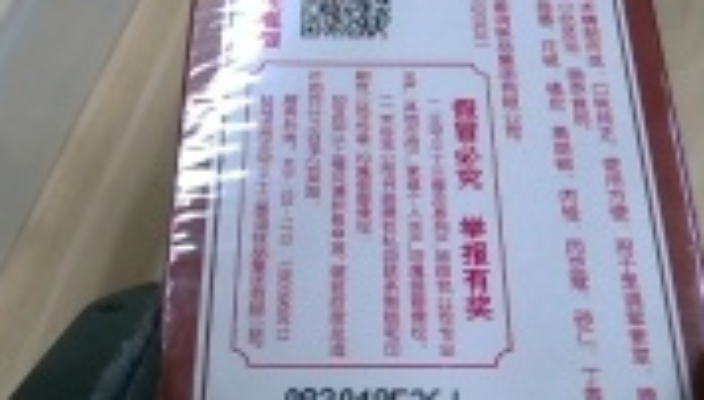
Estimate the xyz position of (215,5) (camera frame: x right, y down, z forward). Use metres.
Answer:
(-0.015, -0.021, 0.096)

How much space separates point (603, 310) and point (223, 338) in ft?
0.115

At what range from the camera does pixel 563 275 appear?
80mm

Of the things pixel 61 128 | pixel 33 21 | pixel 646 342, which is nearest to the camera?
pixel 646 342

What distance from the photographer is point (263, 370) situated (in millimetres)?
75

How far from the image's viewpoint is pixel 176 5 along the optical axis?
21.6 cm

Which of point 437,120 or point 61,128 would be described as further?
point 61,128

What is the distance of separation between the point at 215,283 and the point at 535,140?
3.5 cm

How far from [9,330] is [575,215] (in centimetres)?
12.1

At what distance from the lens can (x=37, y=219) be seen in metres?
0.178

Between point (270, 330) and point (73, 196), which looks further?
point (73, 196)

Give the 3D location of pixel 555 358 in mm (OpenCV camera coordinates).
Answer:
(18, 14, 76)

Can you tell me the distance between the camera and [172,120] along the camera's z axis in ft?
0.642

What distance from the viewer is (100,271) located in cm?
17.2

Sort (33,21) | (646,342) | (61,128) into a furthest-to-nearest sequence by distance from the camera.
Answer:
(61,128), (33,21), (646,342)

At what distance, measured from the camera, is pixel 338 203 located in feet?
0.275

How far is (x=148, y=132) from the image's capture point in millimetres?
193

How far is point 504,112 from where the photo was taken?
89 millimetres

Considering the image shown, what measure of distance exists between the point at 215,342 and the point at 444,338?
21mm

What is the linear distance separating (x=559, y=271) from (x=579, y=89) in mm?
21

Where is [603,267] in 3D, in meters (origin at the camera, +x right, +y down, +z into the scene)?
(0.024, 0.006, 0.081)

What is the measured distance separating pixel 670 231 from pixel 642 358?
1.4 cm

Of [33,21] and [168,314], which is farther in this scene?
[33,21]
